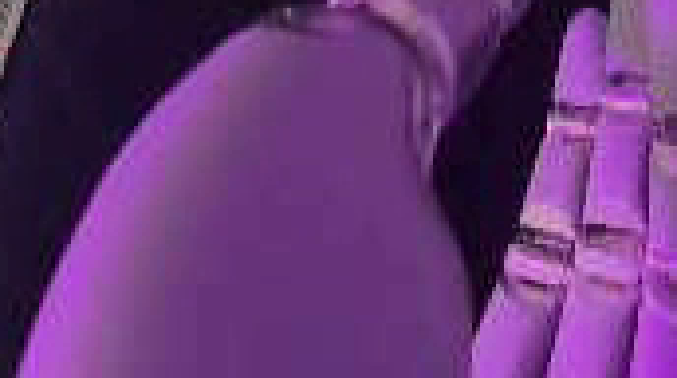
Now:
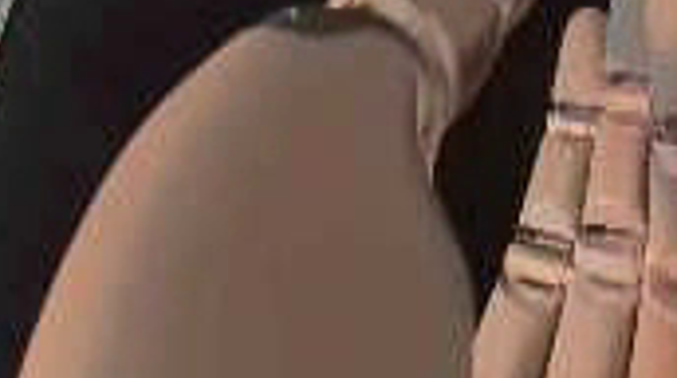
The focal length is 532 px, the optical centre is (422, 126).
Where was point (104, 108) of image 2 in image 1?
[113, 109]
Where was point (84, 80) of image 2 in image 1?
[94, 82]
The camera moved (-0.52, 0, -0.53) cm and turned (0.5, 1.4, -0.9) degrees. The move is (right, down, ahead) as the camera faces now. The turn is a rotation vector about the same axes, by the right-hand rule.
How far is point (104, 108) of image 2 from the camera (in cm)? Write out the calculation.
Match in image 1: (113, 109)
Lens distortion: too large to triangulate
Depth ≈ 93.2 cm
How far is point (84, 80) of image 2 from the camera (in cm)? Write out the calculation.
Match in image 1: (94, 82)
Lens distortion: too large to triangulate
Depth ≈ 97.3 cm
